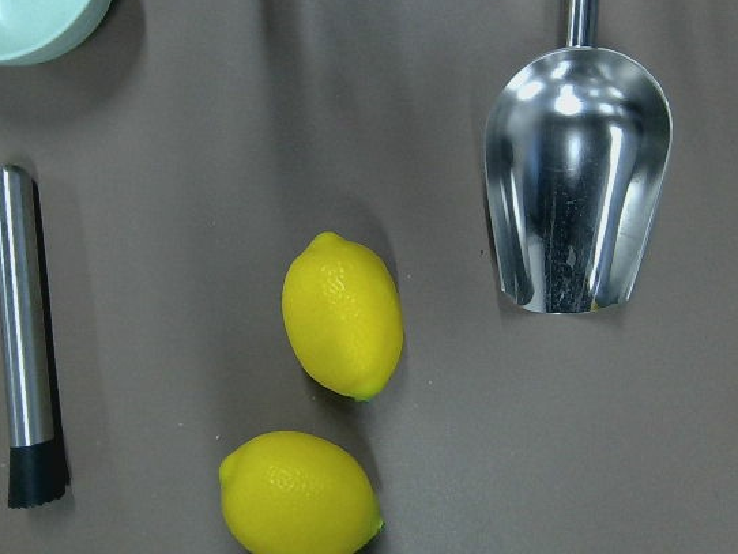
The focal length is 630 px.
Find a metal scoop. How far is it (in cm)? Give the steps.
Location: (579, 124)
Endpoints: (503, 91), (670, 129)
Size in the image = √((670 - 503)² + (129 - 91)²) = 171 px
True size ≈ 8.9 cm
Depth = focal length · true size / size in the image = 630 · 8.9 / 171 = 32.8 cm
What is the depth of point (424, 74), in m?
0.39
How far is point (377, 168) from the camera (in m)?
0.39
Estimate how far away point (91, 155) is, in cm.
40.8
